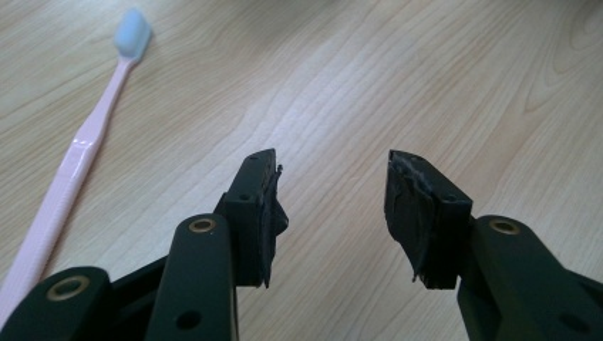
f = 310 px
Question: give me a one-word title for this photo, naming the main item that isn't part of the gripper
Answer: toothbrush

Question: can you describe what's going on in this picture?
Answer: a black two-fingered gripper is open above a light wood-grain surface, with nothing between its fingers. a pale pink toothbrush with a light blue head lies on the left, running partly out of the frame. the rest of the surface looks empty.

Question: Give me the range from the camera to the pink toothbrush near x=78, y=152. I need it in meters.
Answer: 0.156

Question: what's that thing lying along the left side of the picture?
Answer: it's a pale pink toothbrush with a light blue head.

